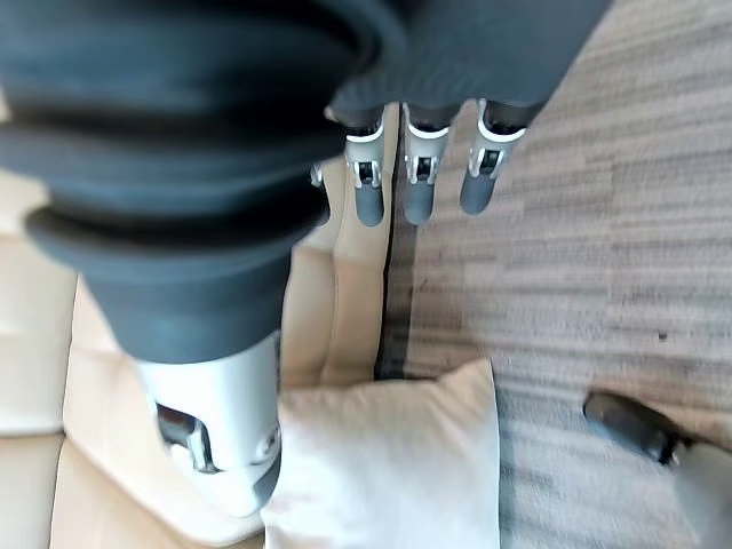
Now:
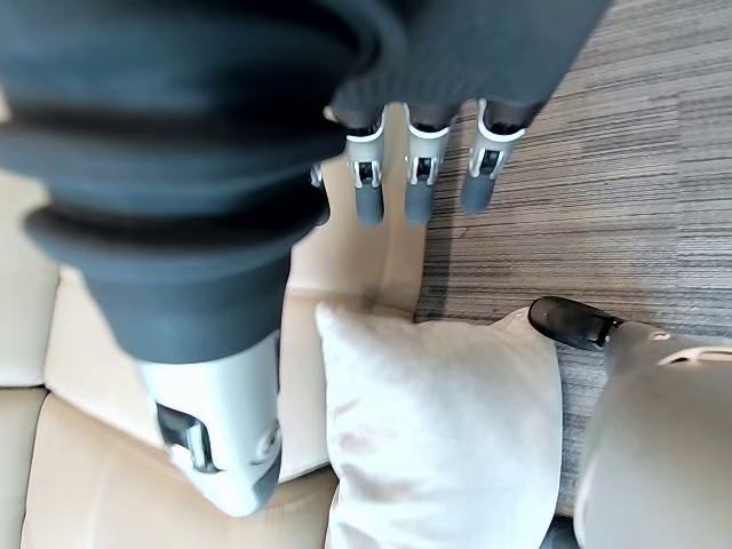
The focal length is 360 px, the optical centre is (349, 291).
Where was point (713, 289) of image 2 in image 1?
[640, 356]
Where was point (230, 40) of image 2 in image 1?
on the gripper
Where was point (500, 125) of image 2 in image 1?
on the gripper
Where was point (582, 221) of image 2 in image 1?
[523, 280]
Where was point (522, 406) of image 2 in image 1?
[449, 470]
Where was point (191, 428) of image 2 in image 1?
on the gripper
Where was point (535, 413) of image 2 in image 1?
[465, 473]
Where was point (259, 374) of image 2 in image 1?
on the gripper
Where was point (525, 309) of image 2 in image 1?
[474, 362]
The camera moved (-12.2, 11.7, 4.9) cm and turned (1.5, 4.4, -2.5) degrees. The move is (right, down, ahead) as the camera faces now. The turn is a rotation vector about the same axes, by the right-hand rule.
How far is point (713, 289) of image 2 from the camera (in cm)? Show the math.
In image 1: (640, 356)
Lens distortion: small
Without the rotation = (640, 356) rotated by (-1.5, -4.4, 2.5) degrees = (595, 373)
Parallax in x = 595 - 713 = -118 px
Pixels from centre = 595 - 349 = 246 px
Depth = (focal length · move right - pixels from centre · move ahead) / parallax = (360 · (-12.2) - 246 · 4.9) / (-118) = (-4392 - 1205.4) / (-118) = -5597.4 / (-118) = 47.4 cm
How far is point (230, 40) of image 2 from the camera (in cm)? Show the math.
In image 1: it moves with the camera, so can't triangulate
Estimated depth ≈ 4.1 cm
